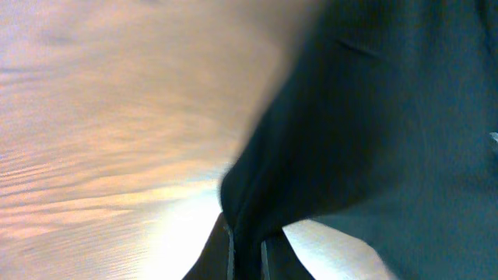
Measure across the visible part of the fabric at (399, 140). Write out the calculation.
Actual size ≈ 27.2 cm
Edges: (250, 140), (489, 140)
Size in the image = 489 - 250 = 239 px
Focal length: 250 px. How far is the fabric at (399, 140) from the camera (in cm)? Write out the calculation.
Distance = focal length * actual size / size in the image = 250 * 27.2 / 239 = 28.5 cm
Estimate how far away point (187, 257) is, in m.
0.32
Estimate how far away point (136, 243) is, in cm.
32.3
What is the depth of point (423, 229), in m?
0.30
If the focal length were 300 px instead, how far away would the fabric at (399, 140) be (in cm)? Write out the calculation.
Distance = focal length * actual size / size in the image = 300 * 27.2 / 239 = 34.1 cm
